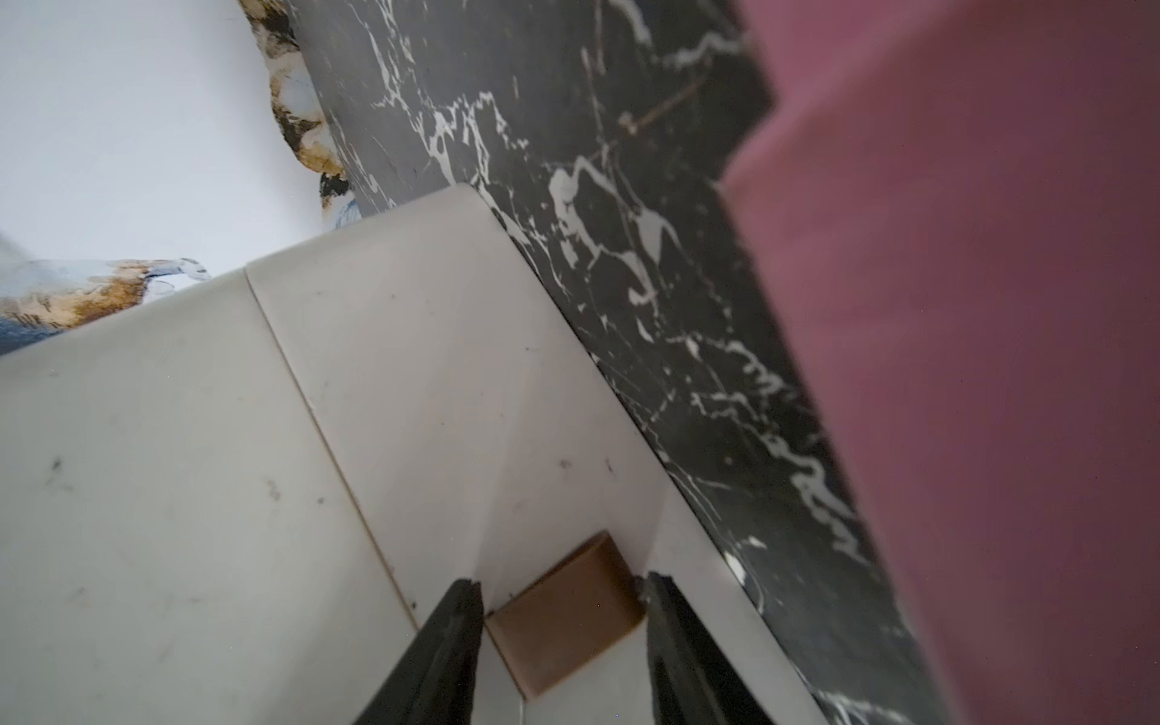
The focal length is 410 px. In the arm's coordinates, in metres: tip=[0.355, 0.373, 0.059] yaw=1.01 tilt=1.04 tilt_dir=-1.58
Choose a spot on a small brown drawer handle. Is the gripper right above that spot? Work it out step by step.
Small brown drawer handle: at (565, 618)
Going straight down, the gripper lands at: (702, 488)
Gap right in the image ≈ 0.002 m
Gap up in the image ≈ -0.008 m
Image right, in the arm's axes = (cos(yaw), sin(yaw)) = (cos(1.01), sin(1.01)) = (0.532, 0.847)
Image up, in the arm's axes = (-sin(yaw), cos(yaw)) = (-0.847, 0.532)
Move = gap right × image right + gap up × image up = 0.002 × (0.532, 0.847) + (-0.008) × (-0.847, 0.532) = (0.008, -0.003) m
Target = tip + move = (0.355, 0.373) + (0.008, -0.003) = (0.363, 0.370) m
Distance to move = √(0.008² + (-0.003)²) = 0.009 m
Lined up (within 0.02 m)? 0.009 < 0.02, so yes
